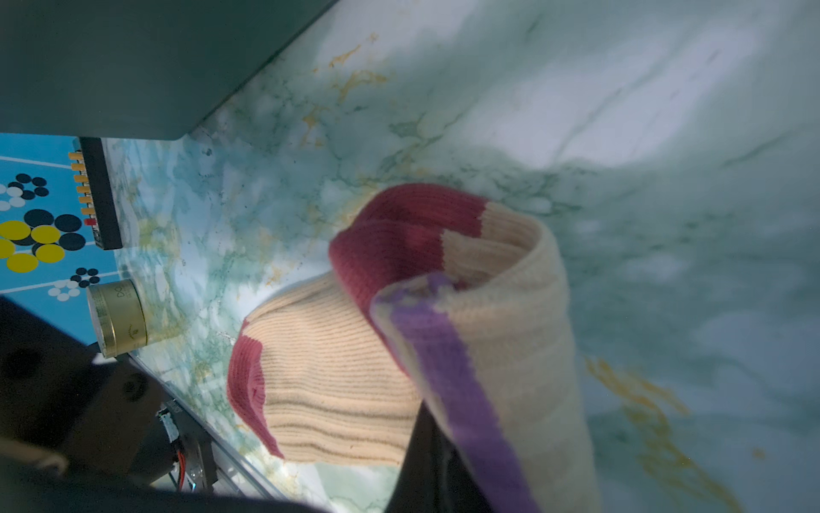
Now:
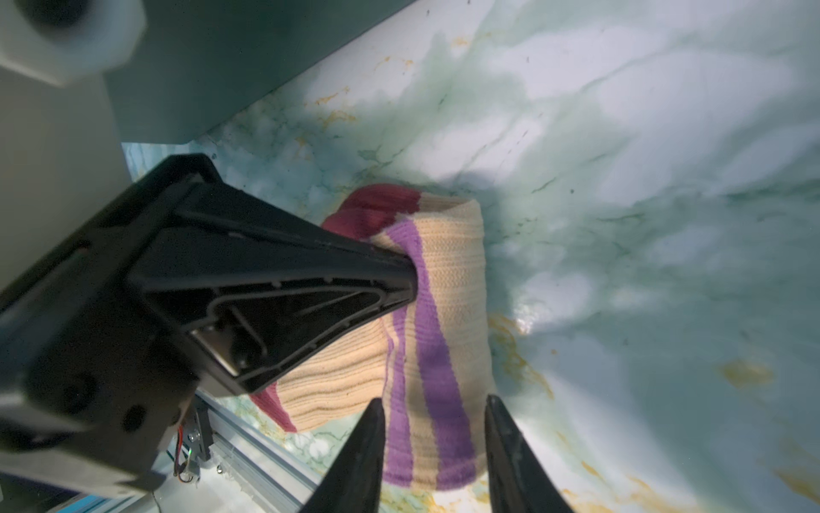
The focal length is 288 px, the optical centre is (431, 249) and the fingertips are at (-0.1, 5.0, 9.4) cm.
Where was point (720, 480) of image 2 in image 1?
out of view
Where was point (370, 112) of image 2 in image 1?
[409, 65]
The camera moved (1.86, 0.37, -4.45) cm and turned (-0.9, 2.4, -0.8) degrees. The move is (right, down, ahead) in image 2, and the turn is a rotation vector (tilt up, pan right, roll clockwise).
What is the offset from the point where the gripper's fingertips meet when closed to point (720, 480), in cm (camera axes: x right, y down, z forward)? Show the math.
Match in image 1: out of view, so can't triangulate
Depth by eye: about 8.5 cm
Right of the camera: about 8.6 cm
Down from the camera: about 6.5 cm
From the fingertips = (right, down, depth) - fingertips = (8.6, 6.5, 8.5) - (-0.1, 5.0, 9.4) = (8.7, 1.5, -0.9) cm
Between the fingers? no
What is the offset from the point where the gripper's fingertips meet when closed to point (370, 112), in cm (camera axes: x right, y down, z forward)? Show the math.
Match in image 1: (409, 65)
Lens distortion: small
Without the rotation = (409, 65) rotated by (0.9, -2.4, 0.8) degrees = (399, 57)
Parallax in y = 57 - 112 = -55 px
Pixels from centre = 57 - 249 = -192 px
Depth = (focal length * move down - pixels from centre * move ahead) / parallax = (288 * 0.37 - (-192) * (-4.45)) / (-55) = (106.56 - 854.4) / (-55) = -747.84 / (-55) = 13.6 cm
Right of the camera: about -2.9 cm
Down from the camera: about -6.1 cm
From the fingertips = (right, down, depth) - fingertips = (-2.9, -6.1, 13.6) - (-0.1, 5.0, 9.4) = (-2.8, -11.1, 4.2) cm
Between the fingers? no
